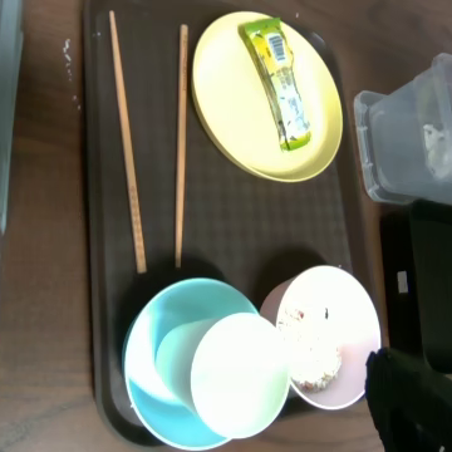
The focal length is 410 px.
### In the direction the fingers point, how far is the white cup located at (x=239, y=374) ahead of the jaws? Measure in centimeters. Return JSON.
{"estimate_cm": 12.2}

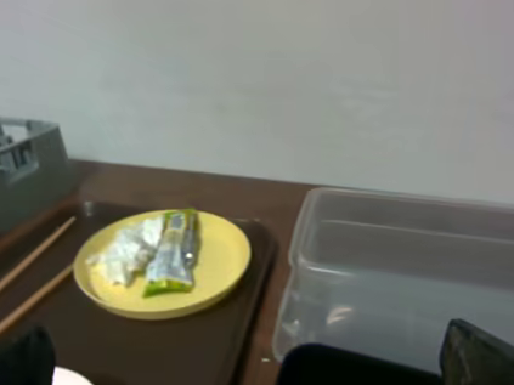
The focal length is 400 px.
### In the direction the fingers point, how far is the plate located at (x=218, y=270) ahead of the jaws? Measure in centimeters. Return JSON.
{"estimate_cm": 28.4}

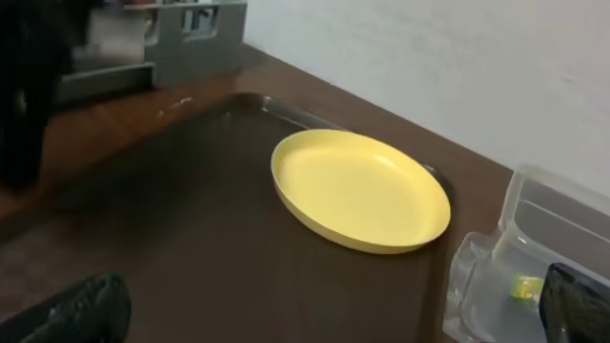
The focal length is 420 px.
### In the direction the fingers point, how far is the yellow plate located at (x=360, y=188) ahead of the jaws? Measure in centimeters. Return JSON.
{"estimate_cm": 30.5}

